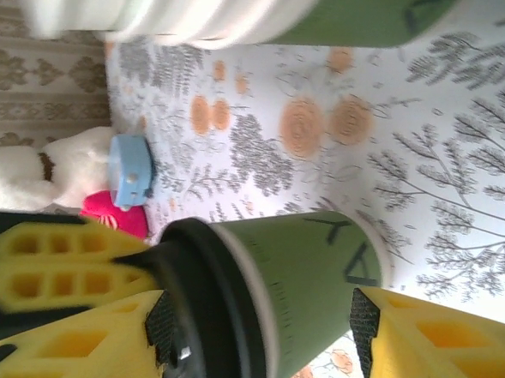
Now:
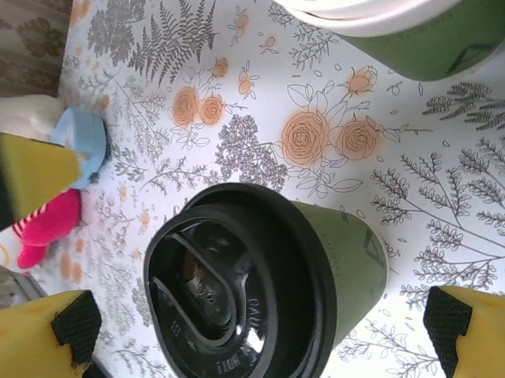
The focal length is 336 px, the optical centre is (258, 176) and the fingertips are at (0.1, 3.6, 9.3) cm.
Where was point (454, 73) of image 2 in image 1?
[426, 29]
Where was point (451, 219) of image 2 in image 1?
[457, 199]
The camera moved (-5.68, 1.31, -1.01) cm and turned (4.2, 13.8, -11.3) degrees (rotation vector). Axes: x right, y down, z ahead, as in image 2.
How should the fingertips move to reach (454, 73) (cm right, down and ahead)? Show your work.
Match in image 1: (426, 29)
Lens distortion: small
Corrected for the turn = (426, 29) rotated by (-4.2, -13.8, 11.3) degrees = (351, 93)
Disparity in x = 351 - 454 = -103 px
Pixels from centre = 351 - 258 = 93 px
Depth = (focal length * move right - pixels from centre * move ahead) / disparity = (336 * (-5.68) - 93 * (-1.01)) / (-103) = (-1908.48 - (-93.93)) / (-103) = -1814.55 / (-103) = 17.6 cm
Right of the camera: about 10.4 cm
Down from the camera: about -5.5 cm
Offset = (right, down, depth) - fingertips = (10.4, -5.5, 17.6) - (0.1, 3.6, 9.3) = (10.3, -9.1, 8.3) cm
Between the fingers? no
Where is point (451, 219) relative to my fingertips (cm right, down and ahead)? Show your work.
Match in image 1: (457, 199)
Lens distortion: small
Corrected for the turn = (457, 199) rotated by (-4.2, -13.8, 11.3) degrees = (352, 248)
Disparity in x = 352 - 451 = -99 px
Pixels from centre = 352 - 258 = 94 px
Depth = (focal length * move right - pixels from centre * move ahead) / disparity = (336 * (-5.68) - 94 * (-1.01)) / (-99) = (-1908.48 - (-94.94)) / (-99) = -1813.54 / (-99) = 18.3 cm
Right of the camera = (x - centre x) * depth / focal length = (451 - 258) * 18.3 / 336 = 10.5 cm
Down from the camera = (y - centre y) * depth / focal length = (219 - 176) * 18.3 / 336 = 2.3 cm
Offset = (right, down, depth) - fingertips = (10.5, 2.3, 18.3) - (0.1, 3.6, 9.3) = (10.4, -1.3, 9.0) cm
Between the fingers? no
